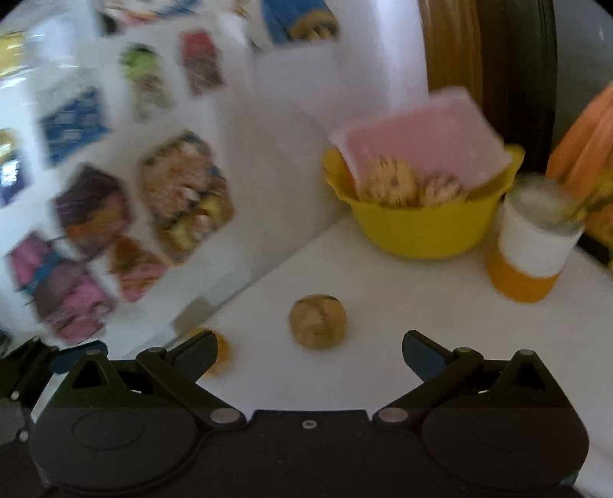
the spot at (315, 148) vs the spot at (145, 61) farther: the spot at (315, 148)
camera range to the spot at (290, 357): 24.7cm
the spot at (340, 321) to the spot at (445, 382) dist: 16.9cm
the spot at (550, 233) to the spot at (315, 148) straight line: 25.8cm
distance between the spot at (145, 61) and the spot at (422, 410): 25.7cm
more distant: the spot at (340, 321) or the spot at (422, 410): the spot at (340, 321)
distance camera to the spot at (445, 382): 6.7cm
camera depth of the spot at (550, 233): 16.9cm
